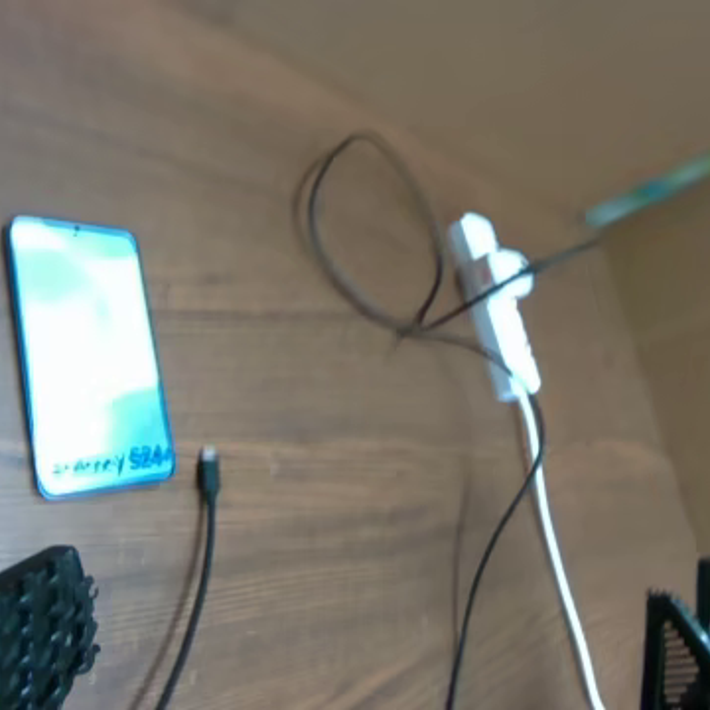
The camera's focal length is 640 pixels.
| the phone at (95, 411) lateral side vs the fingertips | Left |
| the phone forward distance from tips along the gripper's axis | 23.0 centimetres |
